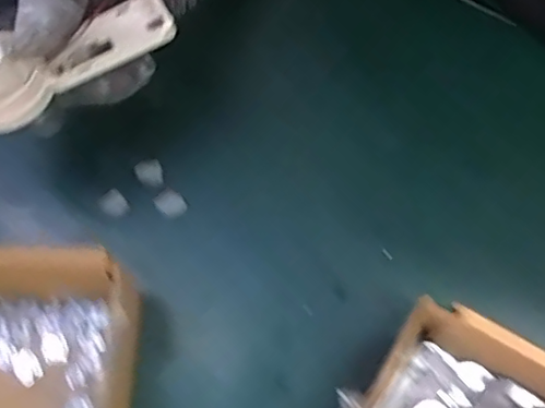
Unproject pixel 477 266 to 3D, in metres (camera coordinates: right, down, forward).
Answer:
(0.119, 0.036, 0.372)

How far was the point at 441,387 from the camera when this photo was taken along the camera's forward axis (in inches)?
11.00

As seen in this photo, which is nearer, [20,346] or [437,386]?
[437,386]

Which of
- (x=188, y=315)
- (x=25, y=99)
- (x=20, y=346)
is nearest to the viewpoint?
(x=25, y=99)

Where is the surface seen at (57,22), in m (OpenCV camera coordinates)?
(-0.085, -0.072, 0.260)

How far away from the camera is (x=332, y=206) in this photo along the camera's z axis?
37.0cm

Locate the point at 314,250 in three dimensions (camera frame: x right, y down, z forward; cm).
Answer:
(2.4, 2.6, 36.5)

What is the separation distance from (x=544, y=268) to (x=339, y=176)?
0.129 meters

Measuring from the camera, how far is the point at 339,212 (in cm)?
37.0

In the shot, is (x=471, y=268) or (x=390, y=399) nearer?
(x=390, y=399)

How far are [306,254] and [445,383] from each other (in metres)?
0.112

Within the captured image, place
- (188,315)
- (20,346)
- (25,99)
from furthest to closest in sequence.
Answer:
(188,315), (20,346), (25,99)

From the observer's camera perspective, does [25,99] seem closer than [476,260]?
Yes

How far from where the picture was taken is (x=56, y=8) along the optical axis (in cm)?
25.9

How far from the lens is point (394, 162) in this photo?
37.5cm

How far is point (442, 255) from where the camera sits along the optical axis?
1.220 ft

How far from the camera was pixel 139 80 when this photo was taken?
0.308 m

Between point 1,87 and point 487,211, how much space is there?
264 millimetres

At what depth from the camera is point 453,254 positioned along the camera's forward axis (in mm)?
372

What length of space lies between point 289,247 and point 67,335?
0.126 m

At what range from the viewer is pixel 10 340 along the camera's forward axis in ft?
1.005

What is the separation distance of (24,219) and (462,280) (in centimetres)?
24.1

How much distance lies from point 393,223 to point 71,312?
180mm
